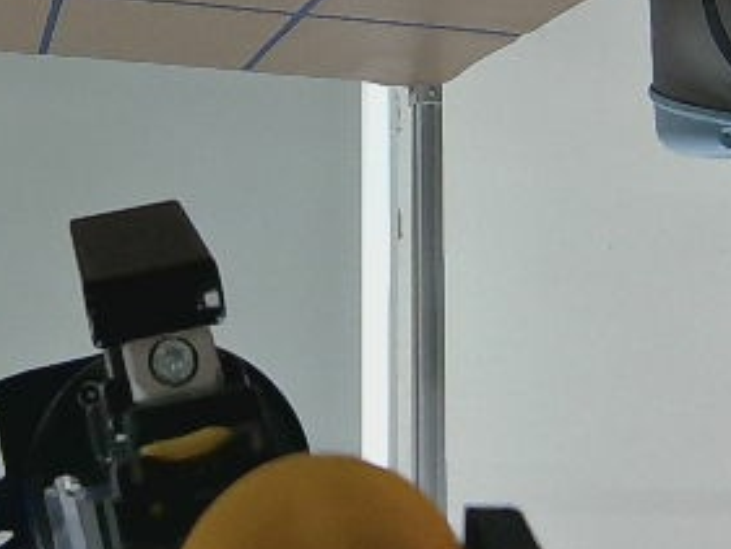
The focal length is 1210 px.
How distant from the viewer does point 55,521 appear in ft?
1.006

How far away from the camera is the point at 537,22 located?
47.83 inches

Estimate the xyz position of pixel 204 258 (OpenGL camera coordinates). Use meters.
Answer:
(-0.032, 0.003, -0.243)

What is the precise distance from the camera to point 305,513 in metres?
0.145

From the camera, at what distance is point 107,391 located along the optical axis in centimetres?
24.4

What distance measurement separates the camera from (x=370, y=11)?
1.177m

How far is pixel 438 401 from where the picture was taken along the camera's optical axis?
1.632 m

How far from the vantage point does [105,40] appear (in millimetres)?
1258

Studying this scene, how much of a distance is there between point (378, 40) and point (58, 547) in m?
1.018

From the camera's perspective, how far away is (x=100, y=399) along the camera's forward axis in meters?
0.270

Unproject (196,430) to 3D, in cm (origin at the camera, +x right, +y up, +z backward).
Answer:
(-3.4, -3.2, -24.7)

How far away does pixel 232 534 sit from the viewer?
144mm

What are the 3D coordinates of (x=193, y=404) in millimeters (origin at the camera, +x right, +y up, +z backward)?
(-35, -27, -250)
